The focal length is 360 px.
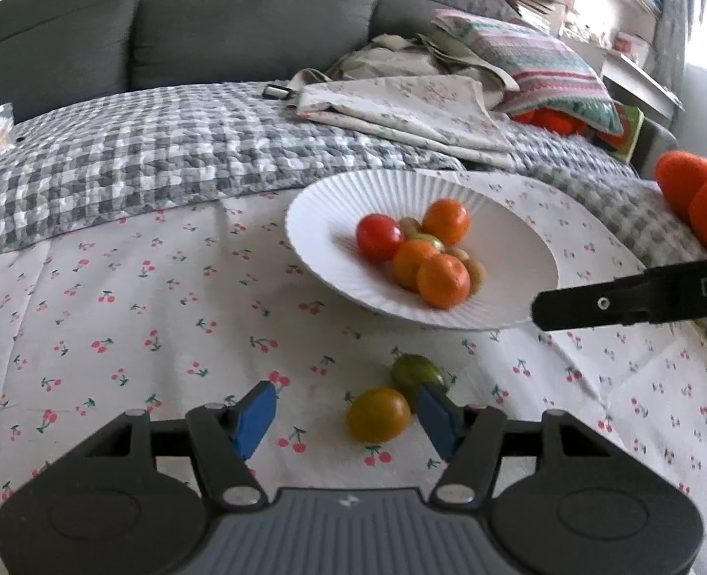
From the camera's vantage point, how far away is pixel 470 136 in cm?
45.8

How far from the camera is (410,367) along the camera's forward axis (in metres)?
0.193

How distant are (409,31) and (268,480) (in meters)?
1.001

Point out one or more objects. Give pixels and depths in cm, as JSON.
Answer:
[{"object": "yellow-orange tomato", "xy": [378, 412], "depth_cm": 16.8}, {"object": "cloth", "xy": [108, 318], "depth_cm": 21.6}, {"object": "grey-and-white checked blanket", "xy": [133, 150], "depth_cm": 31.2}, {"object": "dark grey sofa", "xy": [207, 25], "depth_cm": 60.5}]

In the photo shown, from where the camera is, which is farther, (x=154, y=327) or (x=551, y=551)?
(x=154, y=327)

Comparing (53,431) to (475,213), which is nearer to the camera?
(53,431)

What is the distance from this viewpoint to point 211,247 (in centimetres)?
28.3

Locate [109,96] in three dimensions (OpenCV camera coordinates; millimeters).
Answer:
(-517, -416, 565)

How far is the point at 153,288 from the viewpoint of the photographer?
9.56 inches

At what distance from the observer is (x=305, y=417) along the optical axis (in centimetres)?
18.4

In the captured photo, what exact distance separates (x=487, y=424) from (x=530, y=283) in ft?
0.643

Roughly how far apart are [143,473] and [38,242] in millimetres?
357

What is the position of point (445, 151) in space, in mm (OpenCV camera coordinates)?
(119, -176, 437)

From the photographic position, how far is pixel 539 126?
65.0 cm

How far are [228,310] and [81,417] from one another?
0.122 metres

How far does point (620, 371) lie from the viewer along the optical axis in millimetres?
223

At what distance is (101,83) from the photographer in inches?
22.54

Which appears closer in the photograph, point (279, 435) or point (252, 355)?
point (279, 435)
